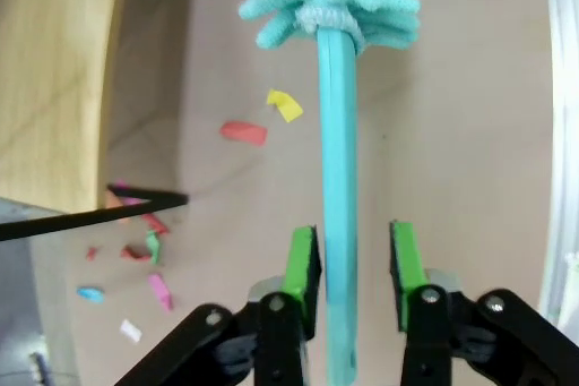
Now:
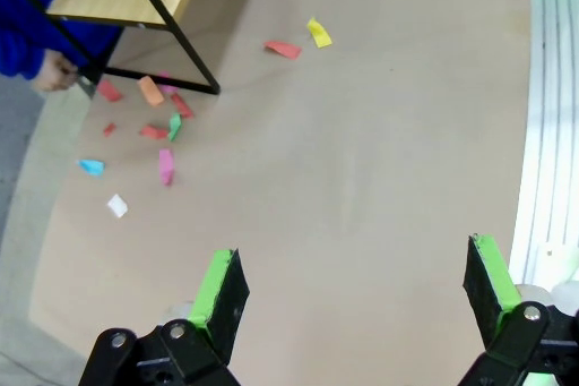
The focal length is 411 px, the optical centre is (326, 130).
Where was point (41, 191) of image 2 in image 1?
hidden
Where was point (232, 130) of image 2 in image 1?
[216, 243]
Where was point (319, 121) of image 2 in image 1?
[310, 220]
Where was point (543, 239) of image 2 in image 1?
[571, 251]
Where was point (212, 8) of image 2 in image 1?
[147, 85]
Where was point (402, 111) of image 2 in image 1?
[405, 191]
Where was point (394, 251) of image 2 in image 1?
hidden
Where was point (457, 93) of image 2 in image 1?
[469, 153]
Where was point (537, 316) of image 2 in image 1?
on the gripper
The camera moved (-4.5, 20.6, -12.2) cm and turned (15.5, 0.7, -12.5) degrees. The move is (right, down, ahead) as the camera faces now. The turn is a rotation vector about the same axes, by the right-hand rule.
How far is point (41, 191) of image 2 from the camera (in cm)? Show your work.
Same point in image 1: hidden, so can't triangulate
Depth ≈ 143.4 cm
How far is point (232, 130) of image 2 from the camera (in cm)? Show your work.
Same point in image 1: (216, 243)
Lens distortion: too large to triangulate
Depth ≈ 50.8 cm
